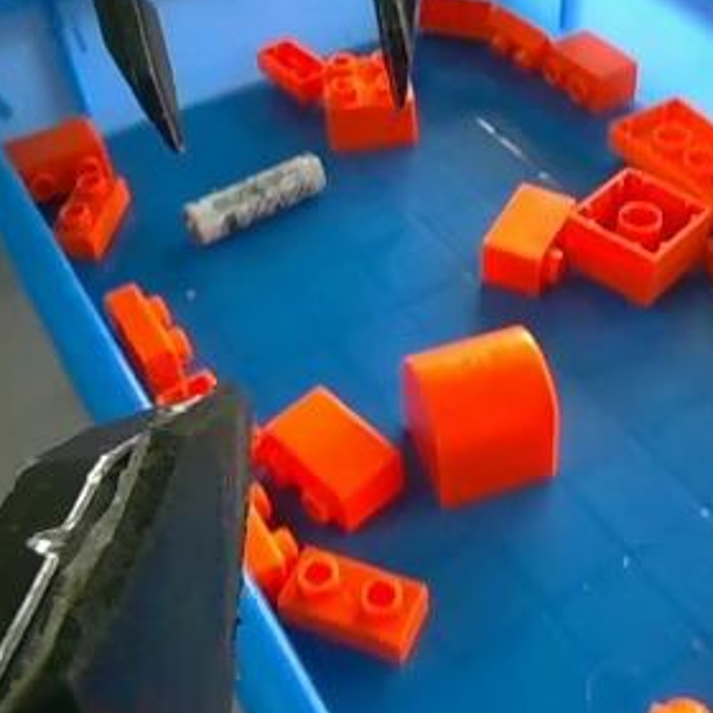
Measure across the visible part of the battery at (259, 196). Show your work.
Actual size ~ 4.6 cm
Opposite edges: (190, 228), (322, 168)
Size in the image = sqrt((322 - 190)**2 + (228 - 168)**2) = 145 px
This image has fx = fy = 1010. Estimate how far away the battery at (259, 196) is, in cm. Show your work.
Distance from the camera = focal length * actual size / size in the image = 1010 * 4.6 / 145 = 32.0 cm
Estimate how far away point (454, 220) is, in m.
0.319
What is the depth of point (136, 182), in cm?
33.6
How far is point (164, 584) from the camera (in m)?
0.072
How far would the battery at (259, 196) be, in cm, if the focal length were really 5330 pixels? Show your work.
Distance from the camera = focal length * actual size / size in the image = 5330 * 4.6 / 145 = 169.1 cm
